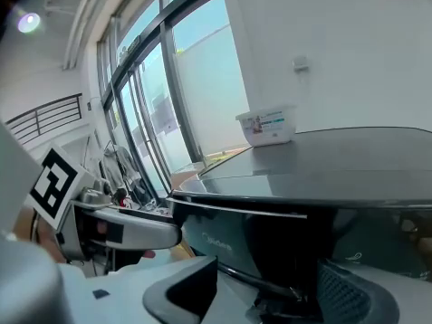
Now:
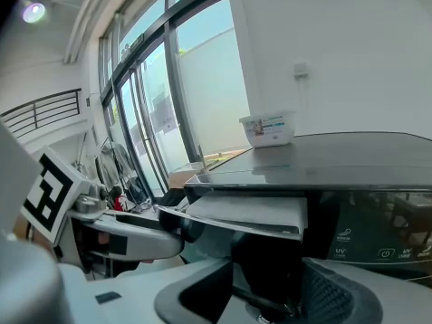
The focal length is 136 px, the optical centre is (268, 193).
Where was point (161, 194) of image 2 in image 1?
[165, 194]
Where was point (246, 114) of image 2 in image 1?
[245, 110]
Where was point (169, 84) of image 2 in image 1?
[168, 84]
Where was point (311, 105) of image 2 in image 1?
[313, 99]
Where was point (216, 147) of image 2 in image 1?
[219, 146]
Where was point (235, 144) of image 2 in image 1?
[238, 142]
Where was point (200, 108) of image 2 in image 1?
[200, 107]
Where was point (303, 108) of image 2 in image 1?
[305, 102]
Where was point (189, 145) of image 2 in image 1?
[191, 145]
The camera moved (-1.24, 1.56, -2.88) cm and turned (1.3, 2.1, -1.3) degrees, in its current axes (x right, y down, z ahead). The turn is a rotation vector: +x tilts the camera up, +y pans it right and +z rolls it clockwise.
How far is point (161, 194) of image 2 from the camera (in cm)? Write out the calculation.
Match in image 1: (165, 194)
Lens distortion: too large to triangulate
Depth by eye ≈ 205.2 cm
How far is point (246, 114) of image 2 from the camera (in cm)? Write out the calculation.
Match in image 1: (245, 110)
Lens distortion: too large to triangulate
Depth by eye ≈ 109.3 cm
